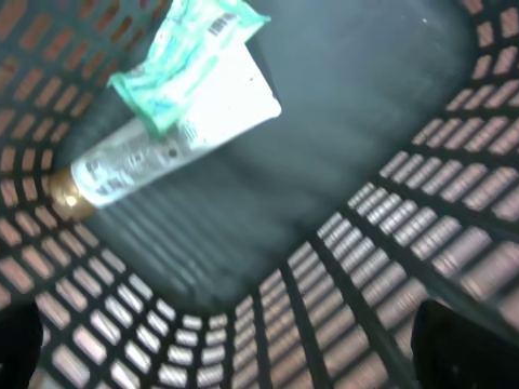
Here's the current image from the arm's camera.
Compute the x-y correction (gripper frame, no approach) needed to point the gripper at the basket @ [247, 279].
It's 2.6 centimetres right and 15.2 centimetres down in the gripper's frame.
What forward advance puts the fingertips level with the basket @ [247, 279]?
Looks like 20.1 centimetres.
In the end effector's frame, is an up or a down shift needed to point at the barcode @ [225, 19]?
The gripper should go up.
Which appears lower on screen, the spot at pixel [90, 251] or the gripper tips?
In the 2D image, the gripper tips appear lower than the spot at pixel [90, 251].
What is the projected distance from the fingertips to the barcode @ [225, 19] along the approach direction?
24.1 centimetres forward.
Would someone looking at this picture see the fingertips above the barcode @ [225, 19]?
No.
